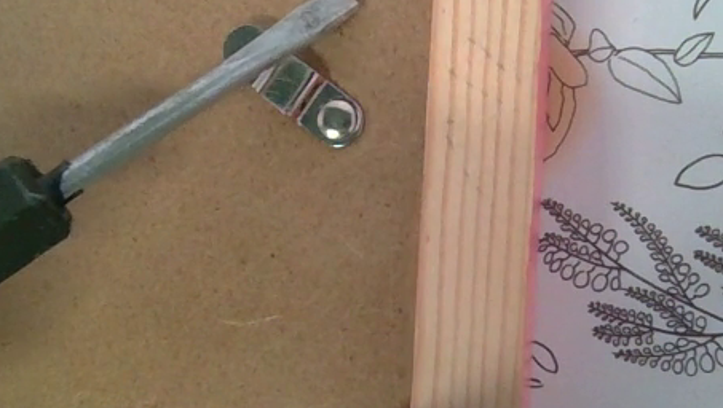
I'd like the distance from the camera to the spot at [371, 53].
Maybe 101 millimetres.
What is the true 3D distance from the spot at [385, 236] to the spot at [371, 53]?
roughly 27 millimetres
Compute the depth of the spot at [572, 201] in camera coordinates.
About 102 millimetres from the camera.
